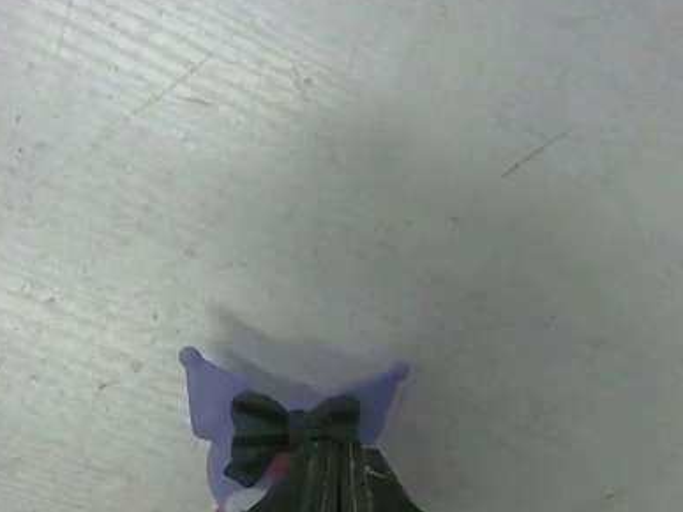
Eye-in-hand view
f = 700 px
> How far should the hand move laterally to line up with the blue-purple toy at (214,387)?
The left/right displacement of the blue-purple toy at (214,387) relative to the tool tip is 3.0 centimeters left.
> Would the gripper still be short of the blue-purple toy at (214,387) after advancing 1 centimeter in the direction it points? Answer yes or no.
yes
